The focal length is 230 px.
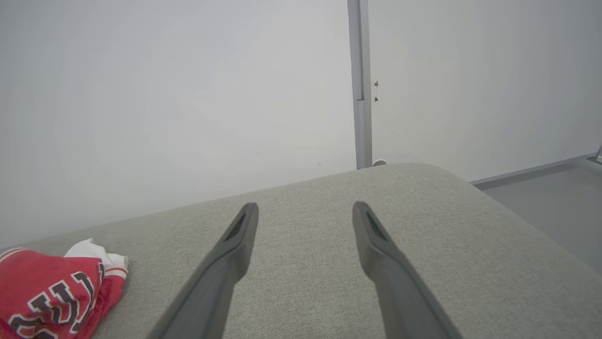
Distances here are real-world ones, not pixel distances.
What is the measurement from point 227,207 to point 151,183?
27.9 centimetres

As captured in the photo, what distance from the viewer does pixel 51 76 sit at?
1.451 feet

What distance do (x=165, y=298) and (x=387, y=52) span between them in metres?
0.674

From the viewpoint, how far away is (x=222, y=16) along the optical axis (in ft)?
1.506

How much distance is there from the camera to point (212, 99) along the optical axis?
51.8 centimetres

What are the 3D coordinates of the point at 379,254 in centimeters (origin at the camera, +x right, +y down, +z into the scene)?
(2.7, 2.9, 7.8)

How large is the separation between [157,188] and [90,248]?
0.276m

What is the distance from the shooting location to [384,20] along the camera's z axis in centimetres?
56.5

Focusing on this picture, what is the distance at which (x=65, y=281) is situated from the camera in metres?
0.212

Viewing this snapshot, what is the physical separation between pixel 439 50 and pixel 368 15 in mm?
231

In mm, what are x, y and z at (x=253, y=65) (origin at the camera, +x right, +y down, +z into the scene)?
(-103, -223, 506)

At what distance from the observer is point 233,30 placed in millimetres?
473

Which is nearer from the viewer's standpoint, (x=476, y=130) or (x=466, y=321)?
(x=466, y=321)

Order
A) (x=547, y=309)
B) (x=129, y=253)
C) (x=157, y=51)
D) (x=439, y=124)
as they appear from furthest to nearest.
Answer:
1. (x=439, y=124)
2. (x=157, y=51)
3. (x=129, y=253)
4. (x=547, y=309)

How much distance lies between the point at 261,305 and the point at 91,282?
0.573 ft

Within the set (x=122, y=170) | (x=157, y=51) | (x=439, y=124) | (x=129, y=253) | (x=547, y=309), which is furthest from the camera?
(x=439, y=124)

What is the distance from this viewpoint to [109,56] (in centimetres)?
45.0

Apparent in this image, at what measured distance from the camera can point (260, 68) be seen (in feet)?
1.679

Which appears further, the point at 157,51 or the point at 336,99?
the point at 336,99

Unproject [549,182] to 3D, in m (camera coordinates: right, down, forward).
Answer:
(0.985, 0.059, 0.888)

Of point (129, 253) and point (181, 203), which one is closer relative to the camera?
point (129, 253)

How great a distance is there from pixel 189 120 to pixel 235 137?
10.8cm

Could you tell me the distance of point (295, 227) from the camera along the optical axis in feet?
1.086
